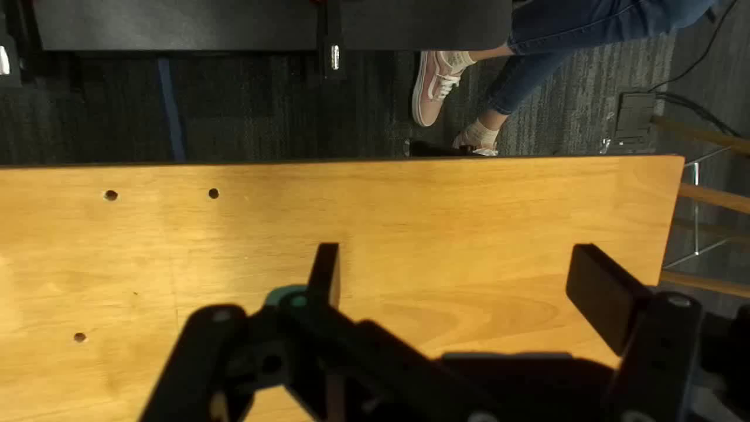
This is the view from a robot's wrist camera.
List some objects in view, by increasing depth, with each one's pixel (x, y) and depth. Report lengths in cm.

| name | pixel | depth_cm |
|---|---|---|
| wooden chair | [699, 194] | 103.6 |
| pink sneaker | [434, 82] | 109.9 |
| pink sneaker | [483, 142] | 119.1 |

